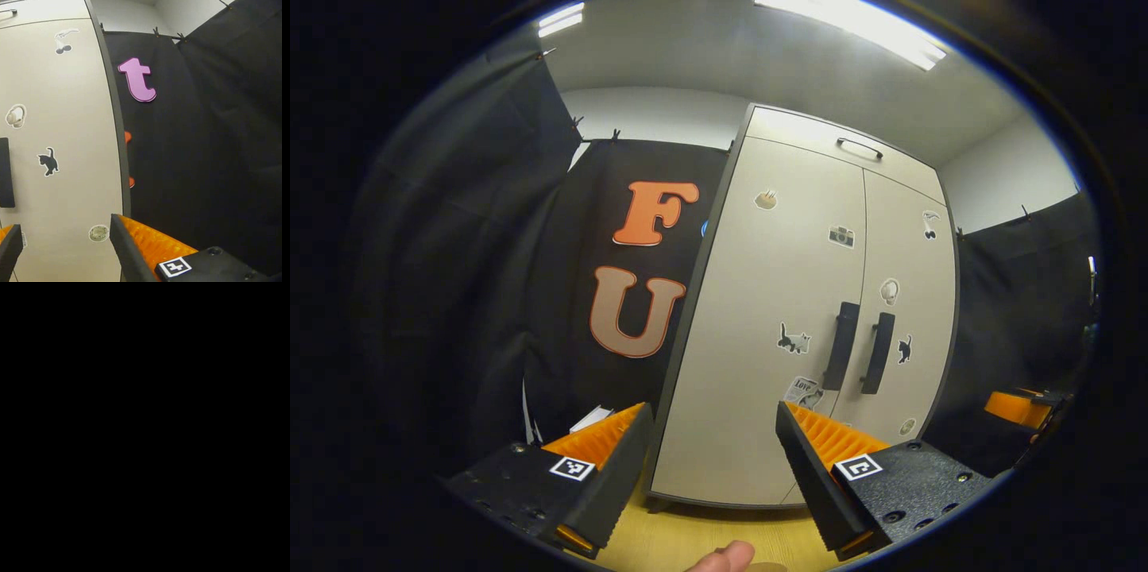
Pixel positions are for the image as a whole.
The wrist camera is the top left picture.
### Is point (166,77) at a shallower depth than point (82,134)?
no

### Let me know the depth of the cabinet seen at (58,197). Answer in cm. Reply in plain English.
The depth is 33.1 cm.

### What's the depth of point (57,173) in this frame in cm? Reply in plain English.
Roughly 33.5 cm.

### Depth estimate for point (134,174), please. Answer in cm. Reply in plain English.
Roughly 98.2 cm.

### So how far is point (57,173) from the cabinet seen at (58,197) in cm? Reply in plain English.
approx 5.5 cm

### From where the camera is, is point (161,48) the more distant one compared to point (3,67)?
yes

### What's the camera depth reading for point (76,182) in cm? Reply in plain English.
The camera is 34.7 cm from point (76,182).

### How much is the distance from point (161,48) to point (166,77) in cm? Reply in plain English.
About 26.1 cm.

